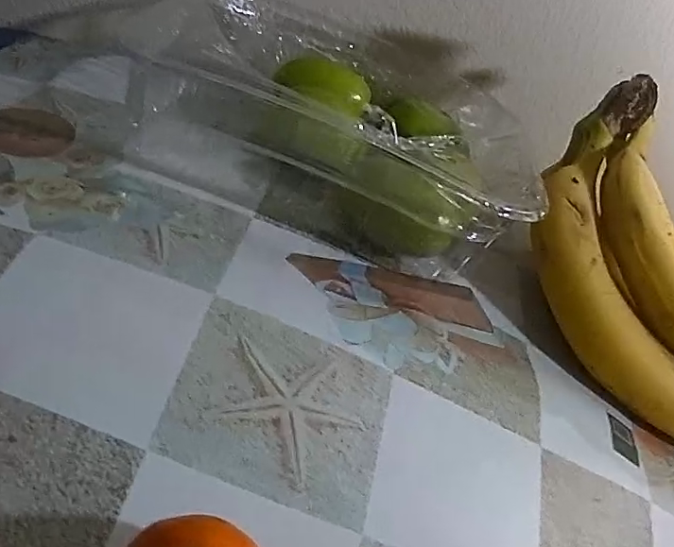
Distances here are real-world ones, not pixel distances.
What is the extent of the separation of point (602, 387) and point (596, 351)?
0.076 feet

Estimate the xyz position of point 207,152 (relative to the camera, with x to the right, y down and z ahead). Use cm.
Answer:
(-5.7, -5.9, 26.5)

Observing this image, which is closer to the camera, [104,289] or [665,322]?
[104,289]

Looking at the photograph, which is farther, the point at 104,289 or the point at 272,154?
the point at 272,154

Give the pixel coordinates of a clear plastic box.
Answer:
(358, 163)

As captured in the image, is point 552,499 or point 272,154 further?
point 272,154

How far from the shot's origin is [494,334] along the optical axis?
24.9cm

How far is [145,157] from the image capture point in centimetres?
24.8

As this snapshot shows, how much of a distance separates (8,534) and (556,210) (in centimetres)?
24.6

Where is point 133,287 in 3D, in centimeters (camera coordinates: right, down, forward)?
(-6.6, 0.3, 18.5)

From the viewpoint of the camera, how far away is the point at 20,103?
25.4 cm

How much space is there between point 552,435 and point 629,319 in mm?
73

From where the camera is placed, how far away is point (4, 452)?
5.07 inches

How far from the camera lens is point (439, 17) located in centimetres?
32.0

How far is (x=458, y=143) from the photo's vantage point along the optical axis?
27.1cm

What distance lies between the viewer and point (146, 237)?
20.6cm

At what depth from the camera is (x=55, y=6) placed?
32.6cm

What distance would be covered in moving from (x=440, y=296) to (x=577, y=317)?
0.209 feet
